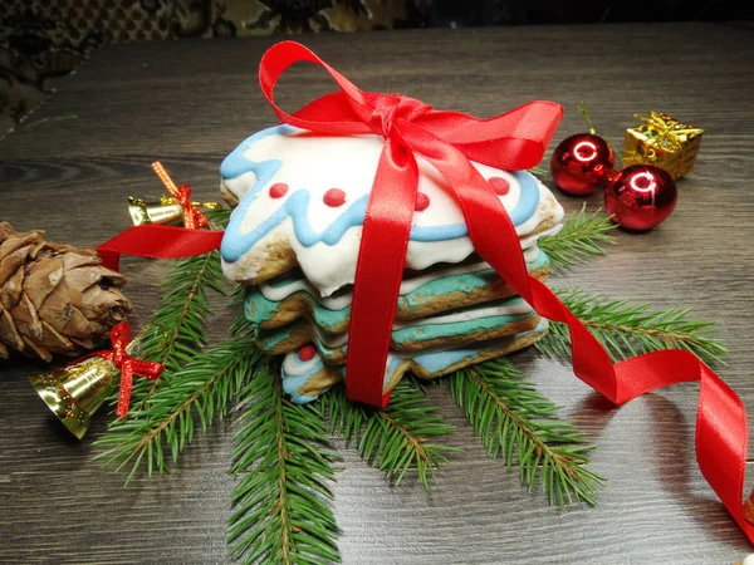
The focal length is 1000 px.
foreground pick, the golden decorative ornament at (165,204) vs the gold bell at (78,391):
gold bell
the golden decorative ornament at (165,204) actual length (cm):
3.5
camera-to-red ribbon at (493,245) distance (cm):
28.5
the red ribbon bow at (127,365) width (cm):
2.1
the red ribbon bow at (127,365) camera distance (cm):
31.3
